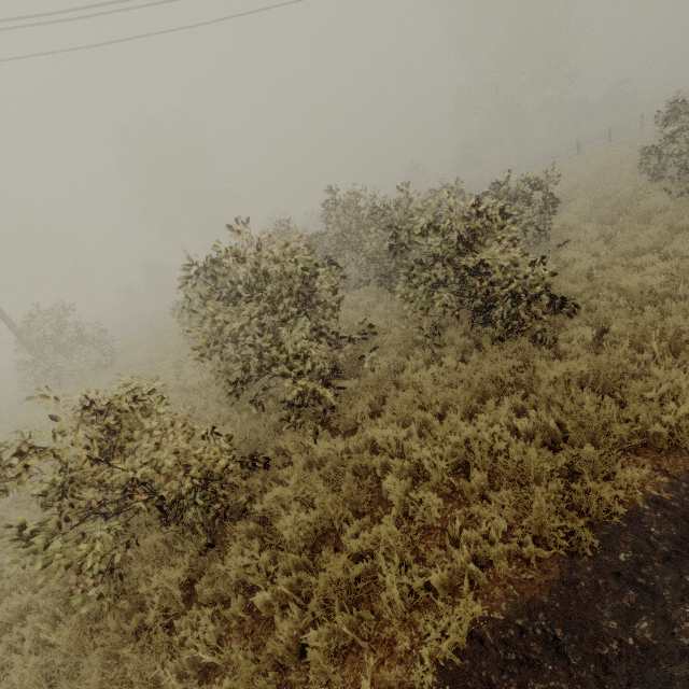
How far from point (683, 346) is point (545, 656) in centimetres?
502

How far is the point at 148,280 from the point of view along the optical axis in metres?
34.4

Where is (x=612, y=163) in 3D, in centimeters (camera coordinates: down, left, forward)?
(-843, -1243, 1600)

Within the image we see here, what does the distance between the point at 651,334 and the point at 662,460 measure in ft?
6.98

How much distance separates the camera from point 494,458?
4.81m

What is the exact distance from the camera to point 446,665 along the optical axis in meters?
3.08

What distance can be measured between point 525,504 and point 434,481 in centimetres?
117

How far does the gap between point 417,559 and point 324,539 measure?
4.16 ft

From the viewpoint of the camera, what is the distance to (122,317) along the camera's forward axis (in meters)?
29.8

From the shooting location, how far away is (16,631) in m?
4.48

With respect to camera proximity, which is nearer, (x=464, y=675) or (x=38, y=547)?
(x=464, y=675)

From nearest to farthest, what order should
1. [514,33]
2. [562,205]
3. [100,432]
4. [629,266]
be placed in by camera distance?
[100,432]
[629,266]
[562,205]
[514,33]

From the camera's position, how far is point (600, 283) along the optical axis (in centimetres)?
725

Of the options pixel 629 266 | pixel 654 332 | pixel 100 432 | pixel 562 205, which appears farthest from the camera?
pixel 562 205

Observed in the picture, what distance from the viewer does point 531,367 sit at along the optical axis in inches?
230

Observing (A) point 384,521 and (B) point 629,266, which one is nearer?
(A) point 384,521

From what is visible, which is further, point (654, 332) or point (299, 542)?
point (654, 332)

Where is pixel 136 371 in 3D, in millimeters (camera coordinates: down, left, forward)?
(1066, 8088, 13375)

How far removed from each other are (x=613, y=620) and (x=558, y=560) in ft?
1.87

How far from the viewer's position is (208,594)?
4285 mm

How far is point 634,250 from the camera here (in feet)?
25.9
